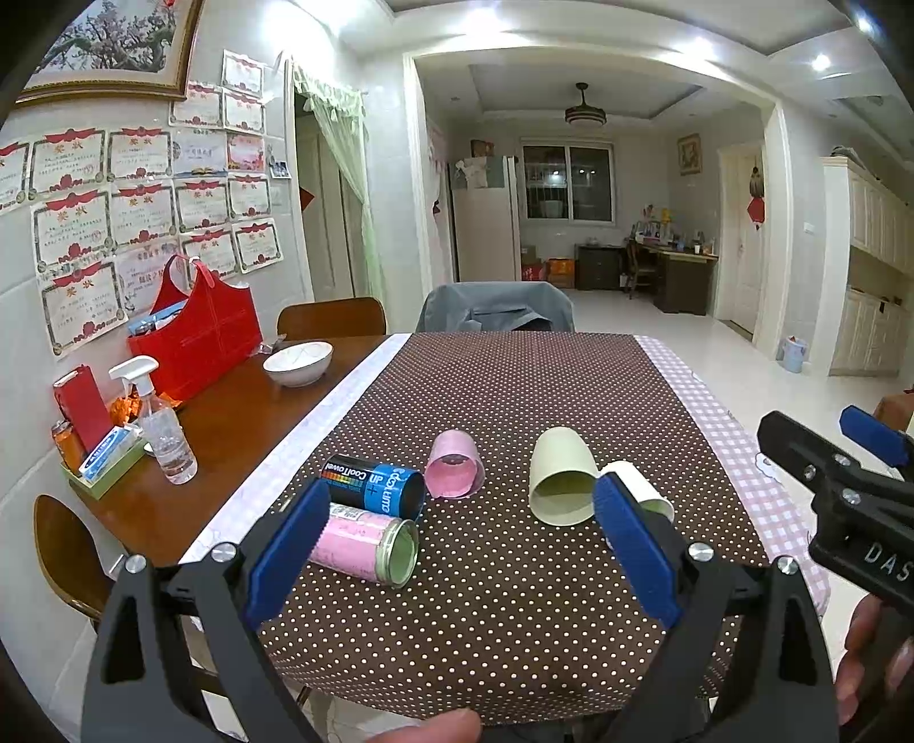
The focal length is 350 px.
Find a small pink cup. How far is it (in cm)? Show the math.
Location: (455, 472)
Edge pixels: (440, 432), (462, 497)
Size in pixels = √((462 − 440)² + (497 − 432)²) = 69 px
Physical size ≈ 8.4 cm
Depth = focal length × physical size ÷ size in pixels = 350 × 8.4 ÷ 69 = 42.6 cm
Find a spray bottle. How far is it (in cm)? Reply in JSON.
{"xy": [163, 429], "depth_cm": 40.8}
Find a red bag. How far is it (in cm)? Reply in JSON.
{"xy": [197, 338], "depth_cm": 73.7}
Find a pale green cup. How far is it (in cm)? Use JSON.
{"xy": [560, 483], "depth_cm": 39.4}
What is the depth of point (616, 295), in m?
4.271
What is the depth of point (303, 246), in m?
1.542
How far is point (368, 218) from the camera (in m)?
2.210
